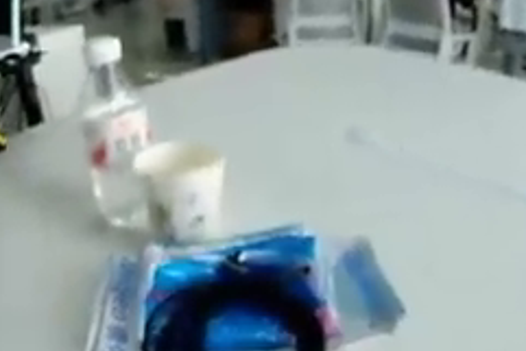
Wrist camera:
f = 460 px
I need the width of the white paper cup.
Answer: 5.9 cm
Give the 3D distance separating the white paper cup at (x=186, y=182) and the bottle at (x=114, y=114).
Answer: 9.4 cm
